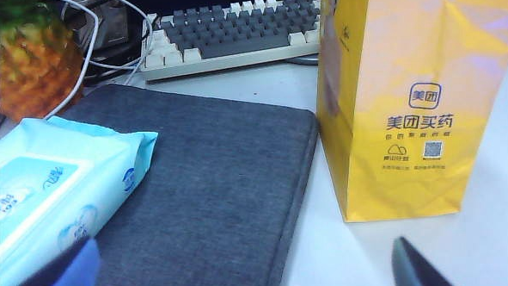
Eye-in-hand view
<question>Fingertips to the wipes pack at (68, 172): how far?</question>
<answer>Roughly 9.6 inches.</answer>
